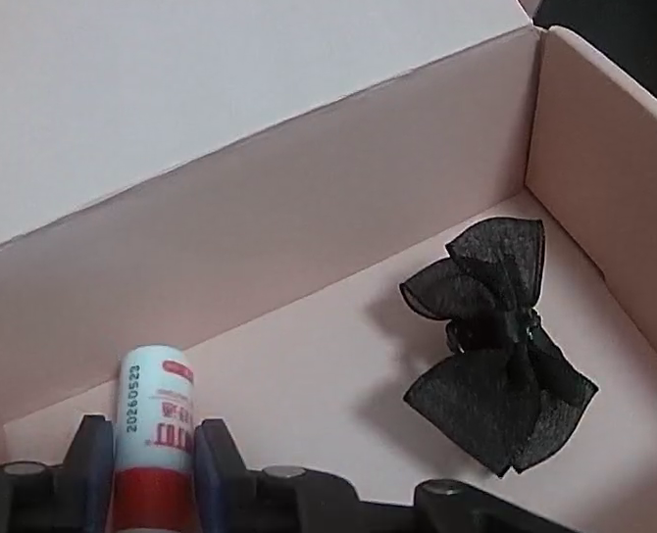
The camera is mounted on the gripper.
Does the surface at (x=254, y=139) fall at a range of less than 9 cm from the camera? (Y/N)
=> N
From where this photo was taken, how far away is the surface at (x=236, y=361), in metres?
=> roughly 0.190 m
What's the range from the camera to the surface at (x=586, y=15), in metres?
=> roughly 0.279 m
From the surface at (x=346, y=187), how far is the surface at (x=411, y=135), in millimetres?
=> roughly 21 mm
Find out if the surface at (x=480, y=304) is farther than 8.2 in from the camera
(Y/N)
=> N
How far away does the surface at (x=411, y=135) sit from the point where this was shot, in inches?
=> roughly 7.0 in
